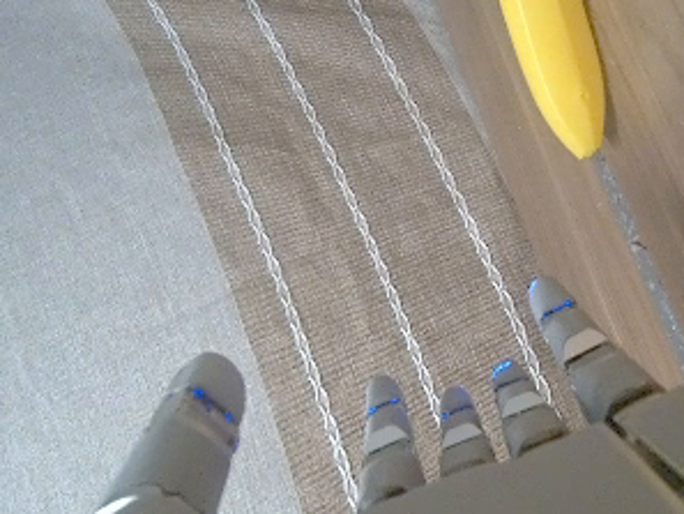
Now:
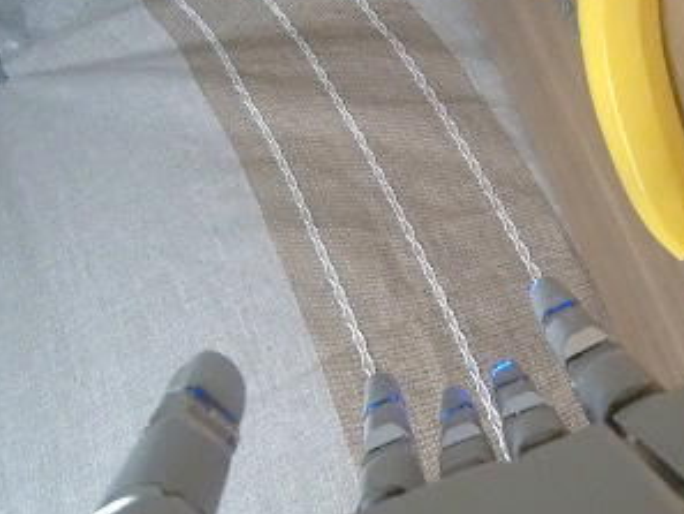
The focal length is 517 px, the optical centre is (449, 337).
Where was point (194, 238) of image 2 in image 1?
[90, 152]
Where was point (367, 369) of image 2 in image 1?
[282, 299]
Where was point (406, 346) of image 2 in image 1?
[323, 274]
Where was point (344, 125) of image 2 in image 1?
[260, 34]
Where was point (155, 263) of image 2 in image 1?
[44, 179]
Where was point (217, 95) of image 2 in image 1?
out of view
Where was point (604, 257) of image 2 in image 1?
[525, 181]
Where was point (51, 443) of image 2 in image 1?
out of view
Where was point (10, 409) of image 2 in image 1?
out of view
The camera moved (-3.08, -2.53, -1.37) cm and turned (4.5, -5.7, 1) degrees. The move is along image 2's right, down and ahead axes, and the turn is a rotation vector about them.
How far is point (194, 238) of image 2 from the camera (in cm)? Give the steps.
Match in image 1: (90, 152)
Lens distortion: small, but non-square pixels can throw off triangulation
Depth ≈ 68.1 cm
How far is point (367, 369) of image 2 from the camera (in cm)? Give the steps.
Match in image 1: (282, 299)
Lens distortion: small
Corrected for the turn = (282, 299) rotated by (-4.5, 5.7, -1) degrees = (337, 343)
Parallax in x = 337 - 367 = -30 px
Pixels from centre = 337 - 449 = -112 px
Depth = (focal length × move right - pixels from centre × move ahead) / parallax = (517 × (-3.08) - (-112) × (-1.37)) / (-30) = (-1592.36 - 153.44) / (-30) = -1745.8 / (-30) = 58.2 cm
